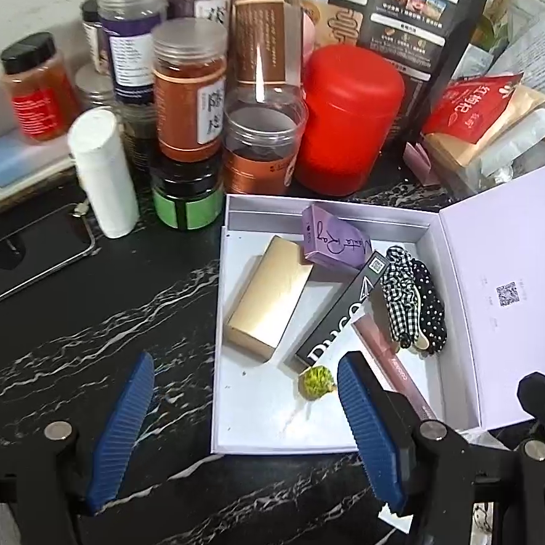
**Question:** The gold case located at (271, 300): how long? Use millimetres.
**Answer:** 104 mm.

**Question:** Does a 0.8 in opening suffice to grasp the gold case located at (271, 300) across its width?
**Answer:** no

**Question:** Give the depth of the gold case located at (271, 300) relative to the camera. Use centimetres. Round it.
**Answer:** Close to 31 cm.

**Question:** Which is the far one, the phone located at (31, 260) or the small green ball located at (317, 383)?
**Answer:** Probably the phone.

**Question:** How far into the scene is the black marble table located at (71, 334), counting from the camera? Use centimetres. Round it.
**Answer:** Around 33 cm.

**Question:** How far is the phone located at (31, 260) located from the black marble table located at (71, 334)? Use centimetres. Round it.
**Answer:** It's about 10 cm.

